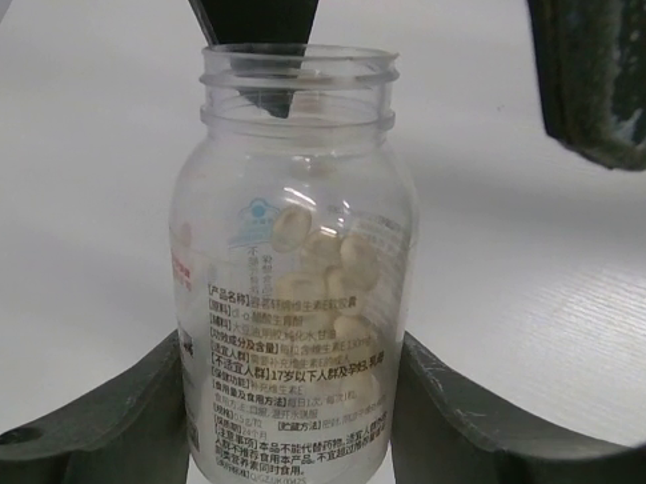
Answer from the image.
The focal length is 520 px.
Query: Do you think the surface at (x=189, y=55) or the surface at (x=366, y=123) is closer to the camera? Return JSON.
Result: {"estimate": "surface at (x=366, y=123)"}
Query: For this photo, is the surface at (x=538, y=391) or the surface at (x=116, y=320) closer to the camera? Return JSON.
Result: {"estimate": "surface at (x=538, y=391)"}
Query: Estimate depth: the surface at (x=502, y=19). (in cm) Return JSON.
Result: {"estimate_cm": 41}
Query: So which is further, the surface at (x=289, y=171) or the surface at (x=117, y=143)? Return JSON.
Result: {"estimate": "surface at (x=117, y=143)"}
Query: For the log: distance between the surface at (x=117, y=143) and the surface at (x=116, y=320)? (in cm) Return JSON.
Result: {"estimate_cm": 16}
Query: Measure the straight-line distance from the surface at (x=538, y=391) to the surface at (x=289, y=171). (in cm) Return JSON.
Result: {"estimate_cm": 30}
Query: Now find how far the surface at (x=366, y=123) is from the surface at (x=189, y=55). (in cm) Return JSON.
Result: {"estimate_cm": 43}
